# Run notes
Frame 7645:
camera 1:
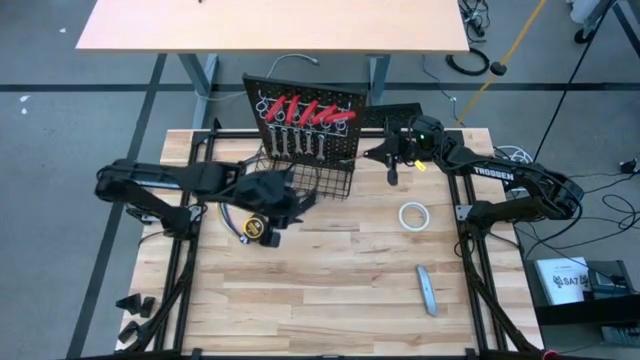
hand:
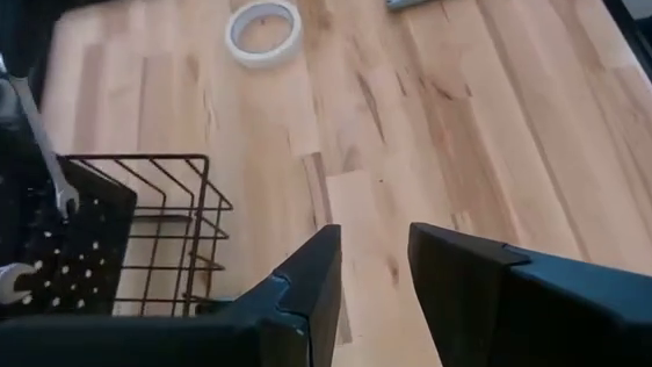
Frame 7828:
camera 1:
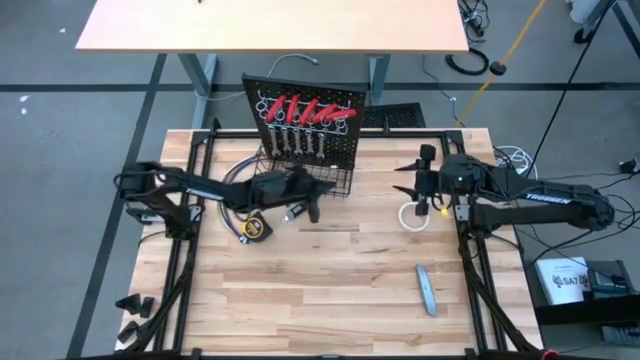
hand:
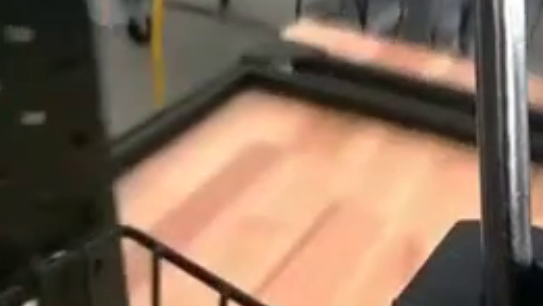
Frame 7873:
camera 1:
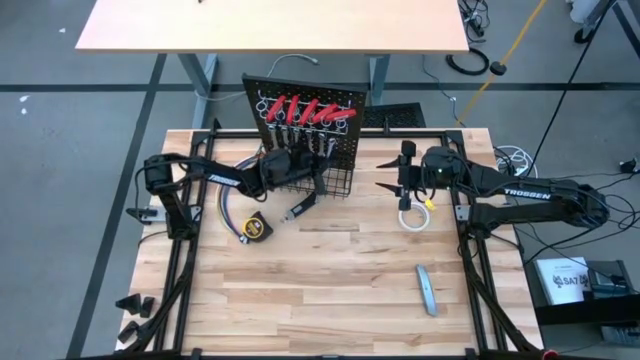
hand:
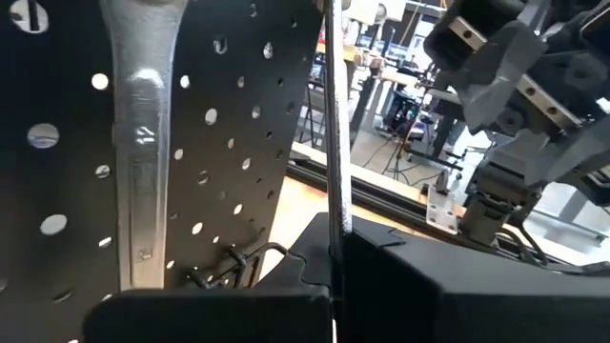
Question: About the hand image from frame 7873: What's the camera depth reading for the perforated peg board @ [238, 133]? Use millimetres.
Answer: 133

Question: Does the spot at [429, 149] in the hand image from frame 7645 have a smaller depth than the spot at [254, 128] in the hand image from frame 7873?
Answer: no

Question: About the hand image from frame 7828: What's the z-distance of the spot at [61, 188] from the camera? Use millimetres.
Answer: 232

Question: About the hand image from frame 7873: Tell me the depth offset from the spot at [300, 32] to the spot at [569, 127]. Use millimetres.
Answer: 75

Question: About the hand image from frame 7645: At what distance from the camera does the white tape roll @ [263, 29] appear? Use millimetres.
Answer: 498

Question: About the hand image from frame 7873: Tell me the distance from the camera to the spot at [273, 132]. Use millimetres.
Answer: 154

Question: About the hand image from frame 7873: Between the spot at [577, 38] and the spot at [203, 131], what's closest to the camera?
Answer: spot at [203, 131]

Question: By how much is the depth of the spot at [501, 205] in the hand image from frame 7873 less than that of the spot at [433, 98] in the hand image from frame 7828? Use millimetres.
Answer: 127

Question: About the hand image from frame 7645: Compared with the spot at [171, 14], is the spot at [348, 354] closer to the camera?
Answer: yes

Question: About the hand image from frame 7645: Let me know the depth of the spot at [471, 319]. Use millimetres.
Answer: 72

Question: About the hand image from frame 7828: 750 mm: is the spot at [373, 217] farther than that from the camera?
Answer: no

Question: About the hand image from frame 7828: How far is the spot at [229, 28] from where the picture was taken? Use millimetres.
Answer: 2860

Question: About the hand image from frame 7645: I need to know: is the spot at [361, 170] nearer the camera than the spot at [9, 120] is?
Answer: yes

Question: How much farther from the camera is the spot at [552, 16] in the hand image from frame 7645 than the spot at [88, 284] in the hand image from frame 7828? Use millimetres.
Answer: 177

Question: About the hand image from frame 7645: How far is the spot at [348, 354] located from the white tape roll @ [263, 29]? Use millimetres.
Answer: 405

